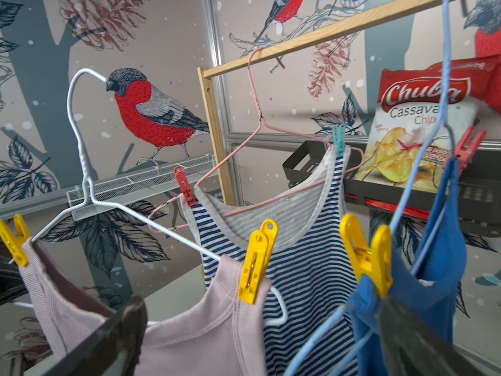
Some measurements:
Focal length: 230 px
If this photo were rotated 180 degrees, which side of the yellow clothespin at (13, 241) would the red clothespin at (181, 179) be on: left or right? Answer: left
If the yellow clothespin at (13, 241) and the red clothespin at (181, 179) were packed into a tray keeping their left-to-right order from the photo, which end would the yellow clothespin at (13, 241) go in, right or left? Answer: left
